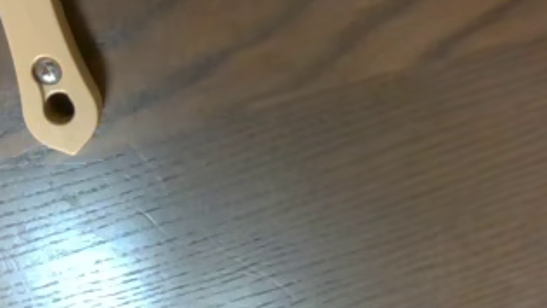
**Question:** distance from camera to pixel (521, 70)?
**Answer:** The depth is 0.221 metres.

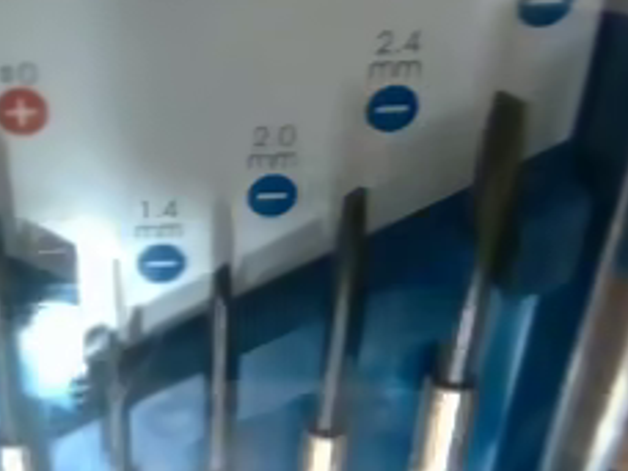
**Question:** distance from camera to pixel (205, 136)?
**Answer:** The depth is 0.066 metres.

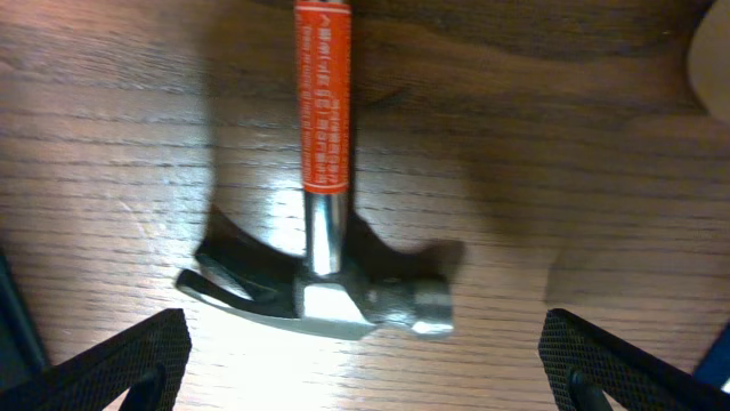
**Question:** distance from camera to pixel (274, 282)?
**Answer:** The depth is 0.101 metres.

